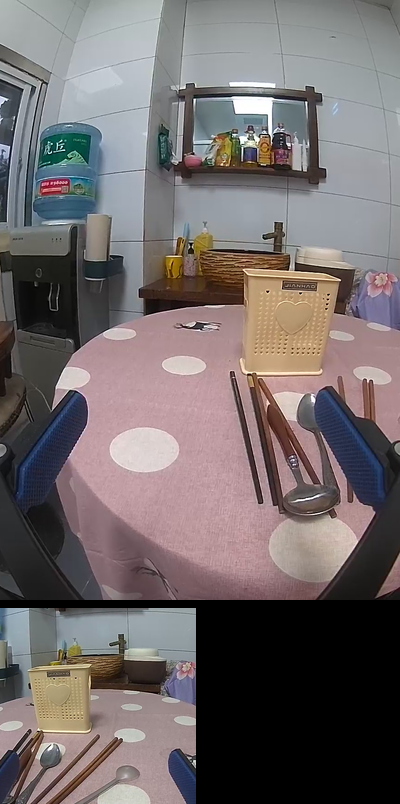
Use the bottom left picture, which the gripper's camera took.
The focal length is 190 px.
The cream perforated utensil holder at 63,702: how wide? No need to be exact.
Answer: 133 millimeters
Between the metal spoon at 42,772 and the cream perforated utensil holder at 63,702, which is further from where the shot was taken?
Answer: the cream perforated utensil holder
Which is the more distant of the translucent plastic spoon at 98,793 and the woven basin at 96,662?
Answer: the woven basin
